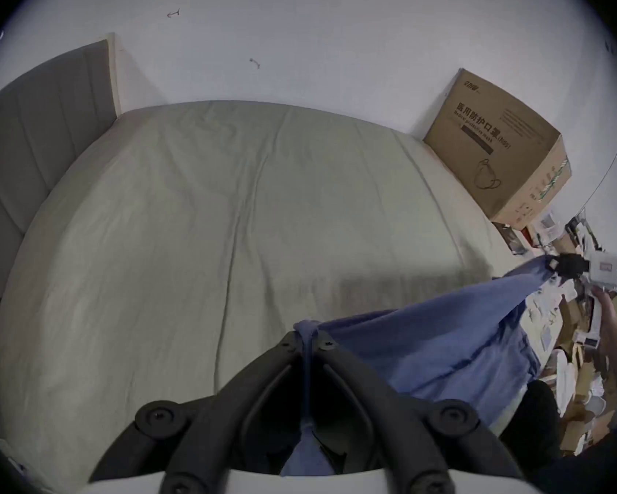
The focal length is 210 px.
Prompt: How far away does pixel (244, 305) sit from the point where this was shot?
Response: 24.8 centimetres

Prompt: What is the depth value of pixel (334, 137)?
Response: 60.4 centimetres

Prompt: Of pixel (318, 100) and pixel (328, 351), which has the smaller depth?
Response: pixel (328, 351)

